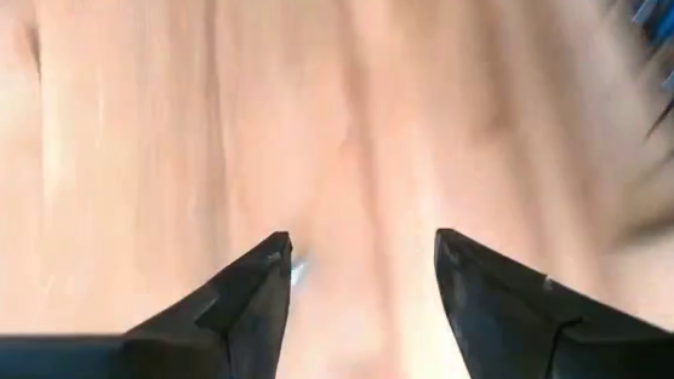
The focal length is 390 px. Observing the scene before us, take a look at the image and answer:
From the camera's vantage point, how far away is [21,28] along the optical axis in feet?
0.921

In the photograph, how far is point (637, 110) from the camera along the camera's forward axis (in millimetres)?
315

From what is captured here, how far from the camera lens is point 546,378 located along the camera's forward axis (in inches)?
2.54

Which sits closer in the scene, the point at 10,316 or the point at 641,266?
the point at 10,316

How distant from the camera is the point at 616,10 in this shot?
1.071 ft

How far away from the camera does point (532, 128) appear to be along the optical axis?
305 millimetres

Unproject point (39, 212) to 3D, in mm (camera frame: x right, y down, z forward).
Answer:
(-206, 16, 263)

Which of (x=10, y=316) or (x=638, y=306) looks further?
(x=638, y=306)

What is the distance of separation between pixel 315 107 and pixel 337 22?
0.235 ft

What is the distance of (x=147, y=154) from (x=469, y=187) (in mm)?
236

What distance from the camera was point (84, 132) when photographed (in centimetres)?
27.4

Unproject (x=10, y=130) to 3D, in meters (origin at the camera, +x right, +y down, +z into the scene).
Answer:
(-0.233, -0.042, 0.269)

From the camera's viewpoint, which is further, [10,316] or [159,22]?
[159,22]

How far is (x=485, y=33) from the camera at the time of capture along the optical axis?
313mm

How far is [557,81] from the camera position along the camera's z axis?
31.3cm

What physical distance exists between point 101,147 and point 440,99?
0.828ft

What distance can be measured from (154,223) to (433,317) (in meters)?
0.206

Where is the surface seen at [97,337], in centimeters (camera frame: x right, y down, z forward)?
(-2.2, 1.3, 3.5)

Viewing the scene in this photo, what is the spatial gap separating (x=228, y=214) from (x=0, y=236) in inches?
6.09

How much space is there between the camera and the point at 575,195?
301 millimetres

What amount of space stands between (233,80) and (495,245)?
228 mm
